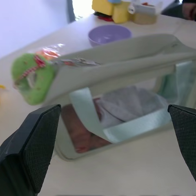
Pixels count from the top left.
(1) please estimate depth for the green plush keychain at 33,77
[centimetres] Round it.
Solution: 21
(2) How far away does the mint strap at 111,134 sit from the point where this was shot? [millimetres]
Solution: 237
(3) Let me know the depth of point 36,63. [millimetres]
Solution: 219
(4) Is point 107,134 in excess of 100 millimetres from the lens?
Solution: yep
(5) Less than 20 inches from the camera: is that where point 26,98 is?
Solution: yep
